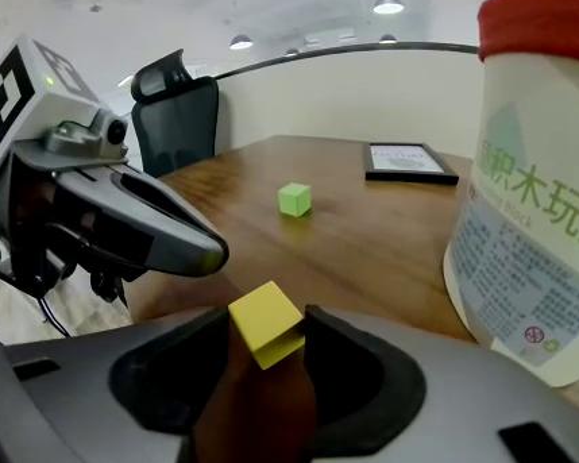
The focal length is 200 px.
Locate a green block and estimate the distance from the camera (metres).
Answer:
(294, 200), 0.242 metres

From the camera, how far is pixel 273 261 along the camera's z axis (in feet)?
0.65

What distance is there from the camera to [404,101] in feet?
1.62

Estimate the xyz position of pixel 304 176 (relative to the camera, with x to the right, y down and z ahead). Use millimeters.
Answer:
(28, -99, 359)

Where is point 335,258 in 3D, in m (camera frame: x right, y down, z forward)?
(0.043, 0.026, 0.192)

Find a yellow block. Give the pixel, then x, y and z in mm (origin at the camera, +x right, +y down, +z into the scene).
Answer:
(265, 321), at (-12, 47, 102)

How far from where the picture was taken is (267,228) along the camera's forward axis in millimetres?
241

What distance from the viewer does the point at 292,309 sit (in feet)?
0.35

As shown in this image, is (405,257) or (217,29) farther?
(217,29)

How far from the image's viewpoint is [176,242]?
0.328 feet

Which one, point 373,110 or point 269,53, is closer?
point 373,110

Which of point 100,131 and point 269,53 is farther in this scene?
point 269,53

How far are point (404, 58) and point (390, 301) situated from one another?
0.65m

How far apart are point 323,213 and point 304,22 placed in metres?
6.35

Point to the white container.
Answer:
(568, 228)

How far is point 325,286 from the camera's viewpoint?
16.7 cm

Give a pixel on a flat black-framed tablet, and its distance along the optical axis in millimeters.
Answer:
(412, 159), 352 millimeters

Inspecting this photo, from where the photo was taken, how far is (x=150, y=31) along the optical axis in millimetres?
2622

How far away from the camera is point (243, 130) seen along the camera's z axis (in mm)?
774

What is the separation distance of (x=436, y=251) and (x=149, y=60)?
6010mm

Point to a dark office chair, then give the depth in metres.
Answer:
[176, 114], 0.702 metres

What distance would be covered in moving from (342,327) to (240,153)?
1.879 ft
